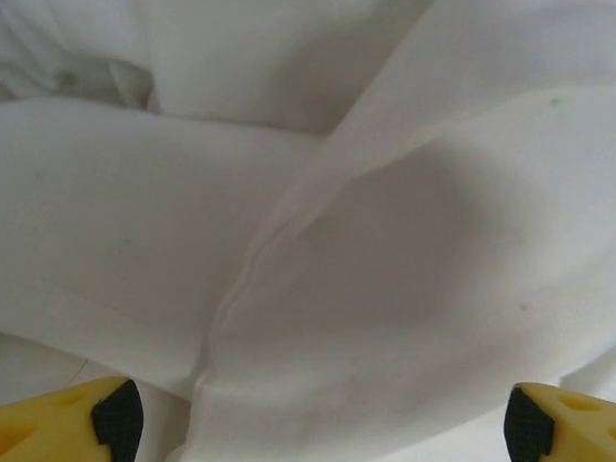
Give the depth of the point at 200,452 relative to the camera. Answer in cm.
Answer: The point at 200,452 sits about 12.8 cm away.
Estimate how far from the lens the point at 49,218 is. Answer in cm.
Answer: 11.9 cm, roughly.
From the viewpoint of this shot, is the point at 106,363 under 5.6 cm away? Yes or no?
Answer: no
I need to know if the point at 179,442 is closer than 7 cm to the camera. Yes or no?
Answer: no
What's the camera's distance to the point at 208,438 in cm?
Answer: About 12.6 cm from the camera.
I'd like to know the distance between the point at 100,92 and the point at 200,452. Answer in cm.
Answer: It's about 11.0 cm.
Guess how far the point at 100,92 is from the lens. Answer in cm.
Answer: 13.0 cm or so.
